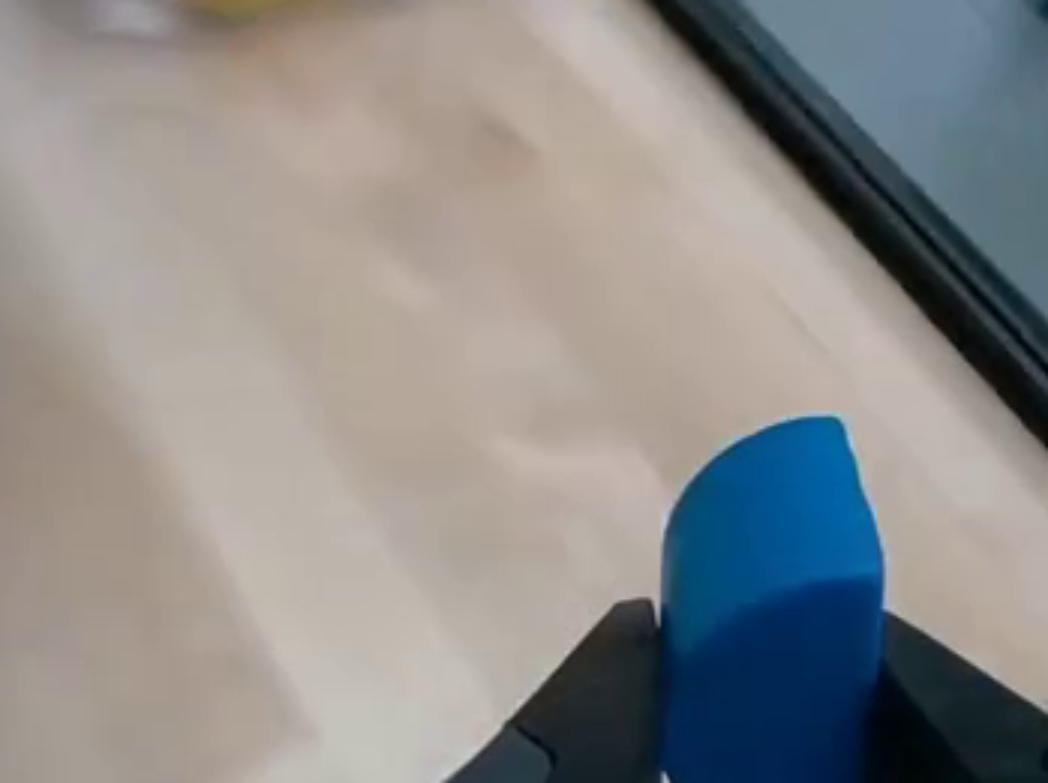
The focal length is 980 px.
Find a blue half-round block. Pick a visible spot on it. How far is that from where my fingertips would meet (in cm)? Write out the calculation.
Where the fingertips would meet: pixel (766, 640), depth ≈ 10.9 cm
Blue half-round block: pixel (770, 556), depth ≈ 9.1 cm
Forward = object depth − fingertip depth = 9.1 − 10.9 = -1.8 cm
Right of the fingertips ≈ -0.1 cm
Down from the fingertips ≈ -1.1 cm
Total distance = √(forward² + right² + down²) = √((-1.8)² + (-0.1)² + (-1.1)²) = 2.1 cm
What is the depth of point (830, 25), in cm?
54.2
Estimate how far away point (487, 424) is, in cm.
33.9
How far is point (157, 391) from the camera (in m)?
0.312
